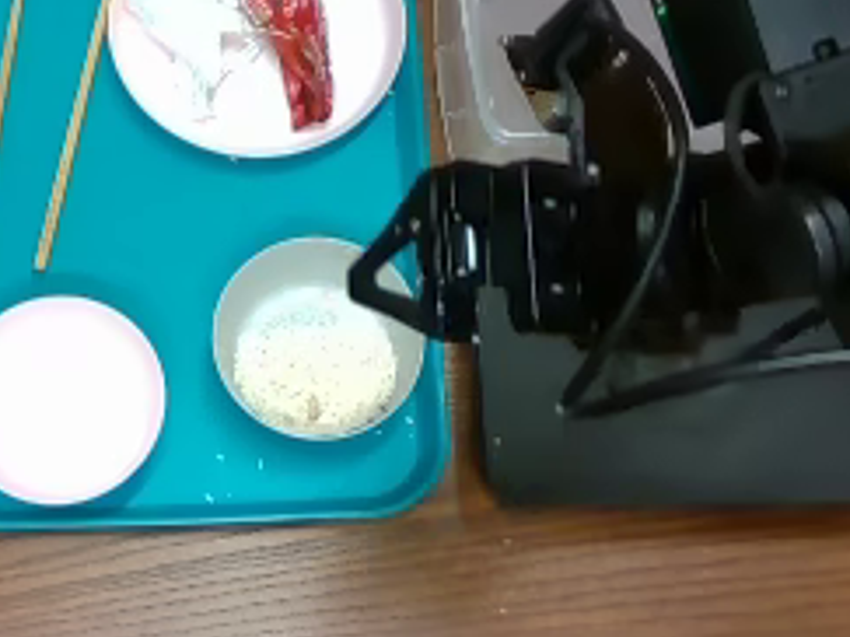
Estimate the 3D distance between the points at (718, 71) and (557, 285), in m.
0.100
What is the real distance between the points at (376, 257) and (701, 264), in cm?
13.3
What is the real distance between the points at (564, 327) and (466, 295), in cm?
3.7
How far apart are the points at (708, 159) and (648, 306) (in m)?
0.057
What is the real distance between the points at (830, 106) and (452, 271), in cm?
14.3
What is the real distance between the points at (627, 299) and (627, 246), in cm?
2.2
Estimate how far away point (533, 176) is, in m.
0.590
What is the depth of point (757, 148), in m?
0.545
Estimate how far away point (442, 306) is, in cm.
58.9
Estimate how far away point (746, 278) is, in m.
0.546
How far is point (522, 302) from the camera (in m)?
0.584
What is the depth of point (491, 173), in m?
0.602
